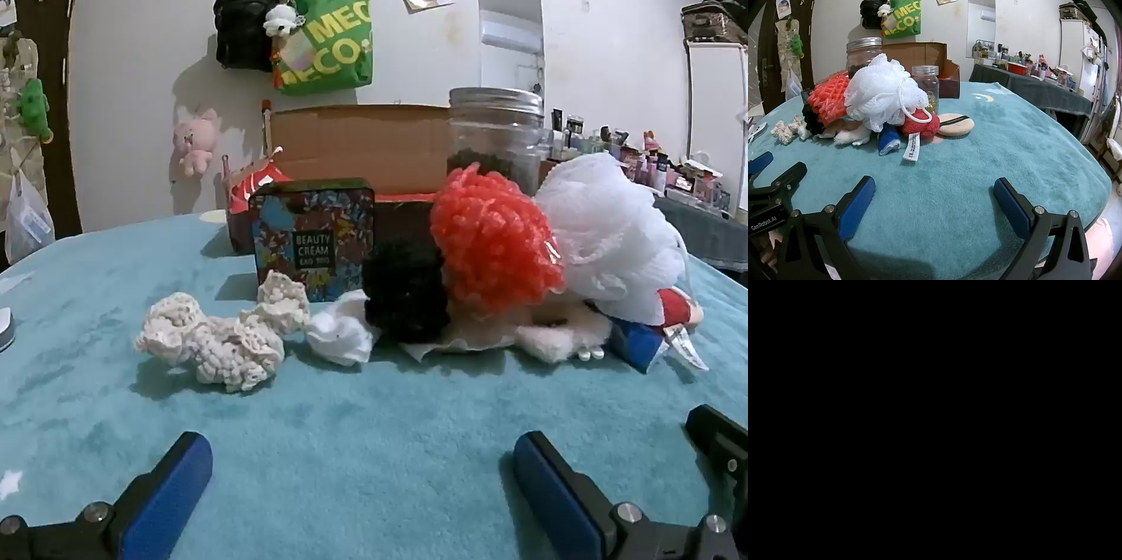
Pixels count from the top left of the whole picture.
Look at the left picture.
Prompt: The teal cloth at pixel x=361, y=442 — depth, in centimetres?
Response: Roughly 11.6 cm.

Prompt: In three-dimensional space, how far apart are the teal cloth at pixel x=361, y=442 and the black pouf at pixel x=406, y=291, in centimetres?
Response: Best guess: 6.0 cm.

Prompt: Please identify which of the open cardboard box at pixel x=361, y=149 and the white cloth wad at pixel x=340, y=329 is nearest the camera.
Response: That would be the white cloth wad.

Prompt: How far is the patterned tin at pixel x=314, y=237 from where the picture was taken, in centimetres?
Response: Depth: 19.2 cm.

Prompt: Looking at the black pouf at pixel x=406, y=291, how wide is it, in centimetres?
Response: That'd be about 3.2 cm.

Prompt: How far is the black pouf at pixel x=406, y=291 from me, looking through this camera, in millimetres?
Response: Around 141 mm.

